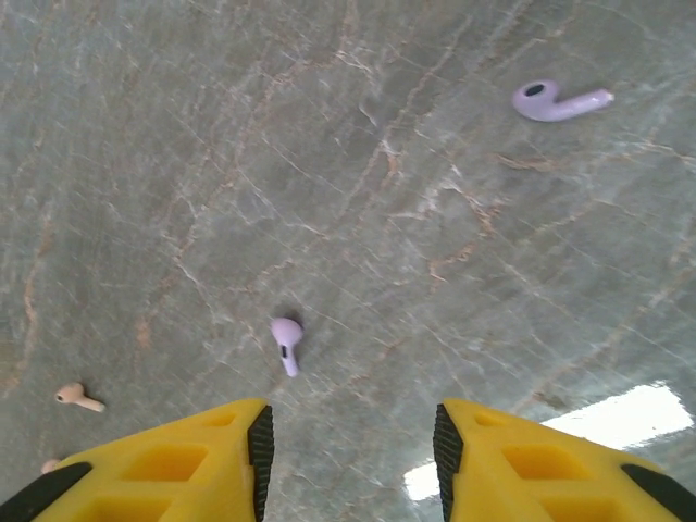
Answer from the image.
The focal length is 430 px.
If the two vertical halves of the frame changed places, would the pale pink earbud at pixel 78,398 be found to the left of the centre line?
no

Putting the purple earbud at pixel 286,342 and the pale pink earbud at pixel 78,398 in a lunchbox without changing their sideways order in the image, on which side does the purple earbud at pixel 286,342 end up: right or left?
right

